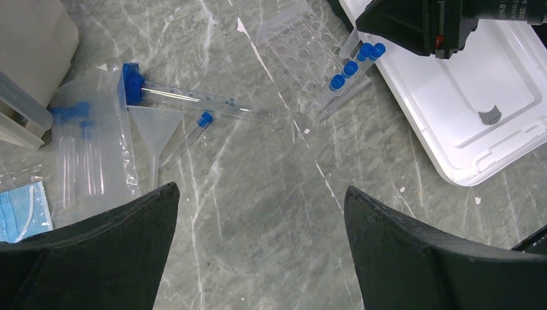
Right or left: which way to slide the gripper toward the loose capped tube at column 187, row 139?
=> left
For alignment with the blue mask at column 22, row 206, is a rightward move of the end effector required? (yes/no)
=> No
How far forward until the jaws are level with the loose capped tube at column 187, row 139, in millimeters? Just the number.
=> 143
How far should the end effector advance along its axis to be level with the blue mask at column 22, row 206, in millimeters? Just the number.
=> 60
